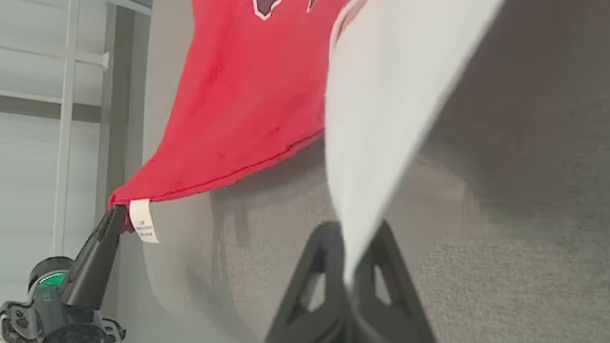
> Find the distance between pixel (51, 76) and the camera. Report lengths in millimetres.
2043 mm.
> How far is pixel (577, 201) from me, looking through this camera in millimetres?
173 mm, roughly.
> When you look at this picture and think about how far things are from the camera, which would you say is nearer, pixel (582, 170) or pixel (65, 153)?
Going with pixel (582, 170).
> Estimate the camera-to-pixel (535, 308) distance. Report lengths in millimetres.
193 mm from the camera.
